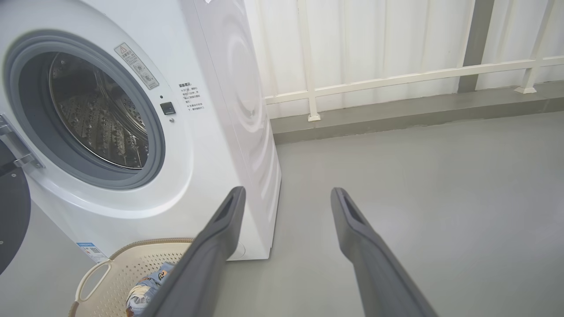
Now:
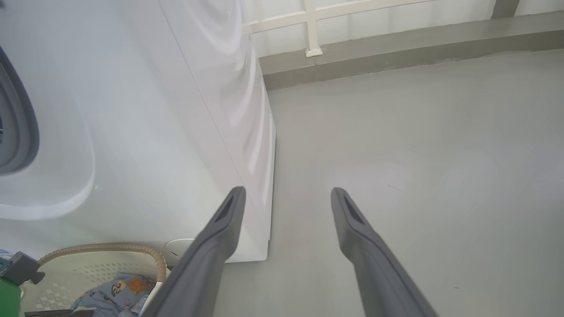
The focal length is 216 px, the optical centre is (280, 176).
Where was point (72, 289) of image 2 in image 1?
[136, 272]
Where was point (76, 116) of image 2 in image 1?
[183, 162]
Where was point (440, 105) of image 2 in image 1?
[406, 158]
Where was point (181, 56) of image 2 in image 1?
[235, 139]
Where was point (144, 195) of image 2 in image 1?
[205, 203]
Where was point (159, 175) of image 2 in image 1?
[216, 192]
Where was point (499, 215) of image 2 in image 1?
[434, 235]
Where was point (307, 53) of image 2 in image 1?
[309, 119]
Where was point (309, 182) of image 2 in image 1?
[303, 211]
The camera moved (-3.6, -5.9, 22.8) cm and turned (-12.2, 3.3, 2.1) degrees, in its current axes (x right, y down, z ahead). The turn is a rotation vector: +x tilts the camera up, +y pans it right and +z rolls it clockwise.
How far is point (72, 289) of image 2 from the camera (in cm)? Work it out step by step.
In image 1: (136, 272)
Lens distortion: too large to triangulate
Estimated depth ≈ 39.7 cm
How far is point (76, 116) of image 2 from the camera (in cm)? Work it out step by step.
In image 1: (183, 162)
Lens distortion: too large to triangulate
Estimated depth ≈ 20.3 cm
